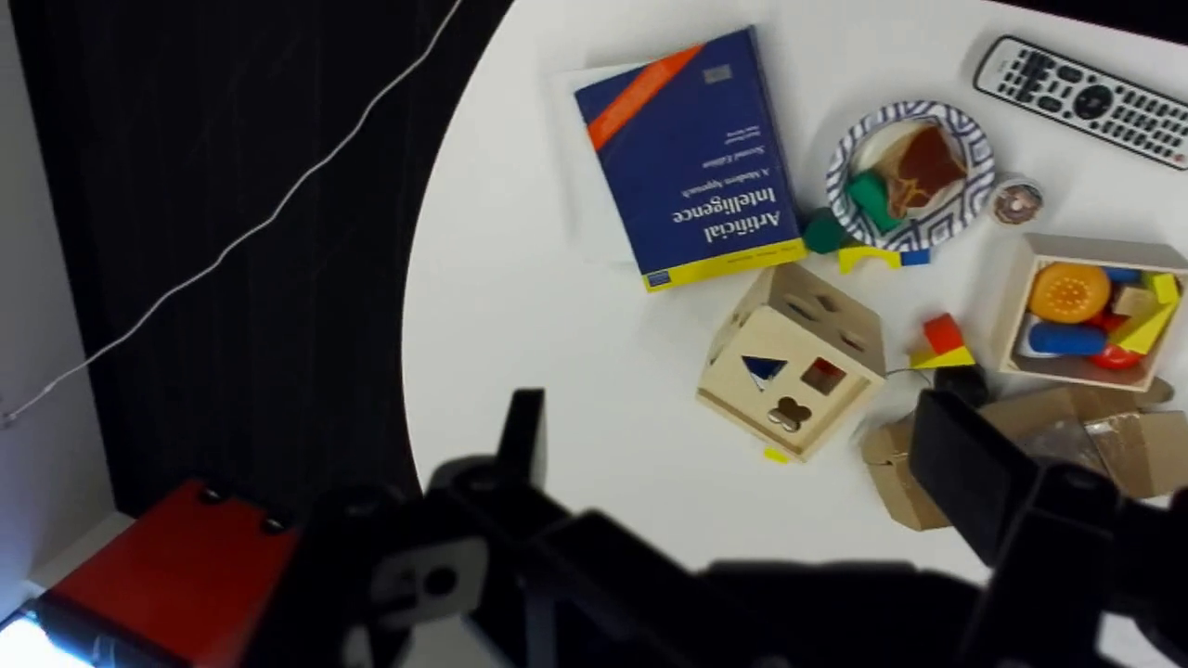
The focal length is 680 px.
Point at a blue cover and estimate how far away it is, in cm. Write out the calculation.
Position in the image: (690, 159)
Endpoints: (672, 78), (719, 274)
Span in pixels = √((719 − 672)² + (274 − 78)²) = 202 px
True span ≈ 21.7 cm
Depth = focal length × true span / span in pixels = 680 × 21.7 / 202 = 73.0 cm
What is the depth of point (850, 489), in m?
0.915
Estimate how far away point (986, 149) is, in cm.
64.4
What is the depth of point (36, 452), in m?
2.685
